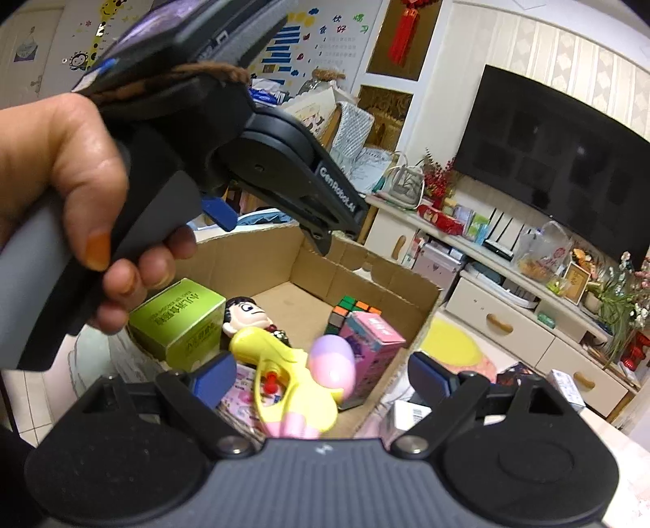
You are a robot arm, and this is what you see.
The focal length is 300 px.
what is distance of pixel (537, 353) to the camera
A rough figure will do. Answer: Its depth is about 100 cm.
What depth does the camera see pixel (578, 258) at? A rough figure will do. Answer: That's 101 cm.
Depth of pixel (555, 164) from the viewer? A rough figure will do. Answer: The camera is 100 cm from pixel (555, 164).
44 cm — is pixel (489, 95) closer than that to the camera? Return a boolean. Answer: False
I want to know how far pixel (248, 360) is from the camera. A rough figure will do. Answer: I'd estimate 22 cm.
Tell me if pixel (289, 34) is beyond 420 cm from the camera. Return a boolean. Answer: False
